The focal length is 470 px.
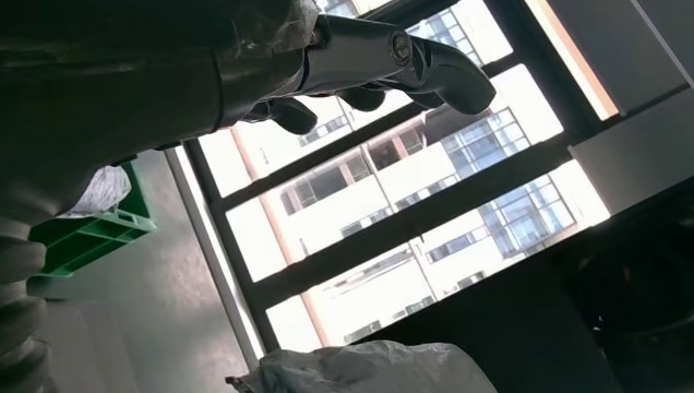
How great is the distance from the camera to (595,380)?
0.998 ft

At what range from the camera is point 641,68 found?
167.7 cm

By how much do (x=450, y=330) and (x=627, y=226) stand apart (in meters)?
0.147

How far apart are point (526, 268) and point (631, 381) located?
3.93 inches

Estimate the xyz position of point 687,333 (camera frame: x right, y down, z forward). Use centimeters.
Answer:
(22.8, 9.2, 30.0)

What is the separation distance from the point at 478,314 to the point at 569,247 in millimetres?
80

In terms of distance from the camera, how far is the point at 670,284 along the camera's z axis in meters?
0.311

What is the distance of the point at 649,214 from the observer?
32.7 centimetres

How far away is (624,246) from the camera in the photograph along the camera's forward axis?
0.323 m

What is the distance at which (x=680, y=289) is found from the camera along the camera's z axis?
308mm

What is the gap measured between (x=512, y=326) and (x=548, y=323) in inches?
0.97

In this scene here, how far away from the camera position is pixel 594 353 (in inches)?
12.15

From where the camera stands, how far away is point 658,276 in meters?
0.313

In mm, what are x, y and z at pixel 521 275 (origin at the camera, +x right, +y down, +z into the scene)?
(124, 56, 327)

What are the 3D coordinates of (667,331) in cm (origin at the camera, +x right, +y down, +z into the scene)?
(21.6, 9.1, 30.3)

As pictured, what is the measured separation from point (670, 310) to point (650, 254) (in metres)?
0.039

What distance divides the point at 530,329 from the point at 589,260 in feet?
0.211

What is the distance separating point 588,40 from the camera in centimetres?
174.8
